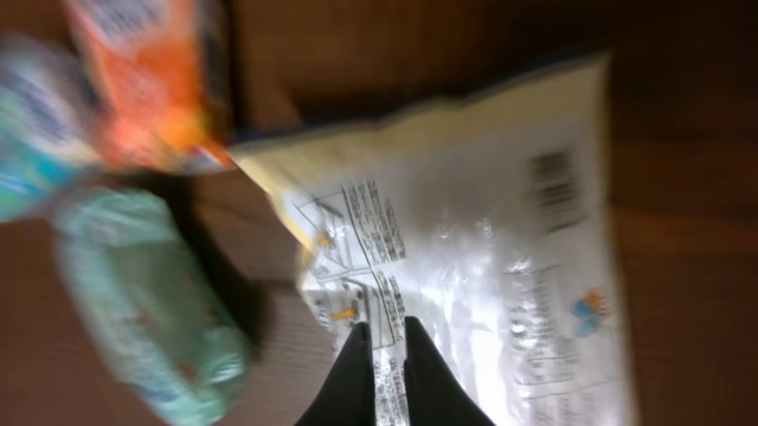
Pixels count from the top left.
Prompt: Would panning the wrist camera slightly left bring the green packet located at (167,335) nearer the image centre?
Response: Yes

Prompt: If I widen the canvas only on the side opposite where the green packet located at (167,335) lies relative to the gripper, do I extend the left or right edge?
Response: Right

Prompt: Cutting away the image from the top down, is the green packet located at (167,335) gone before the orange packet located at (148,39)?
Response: No

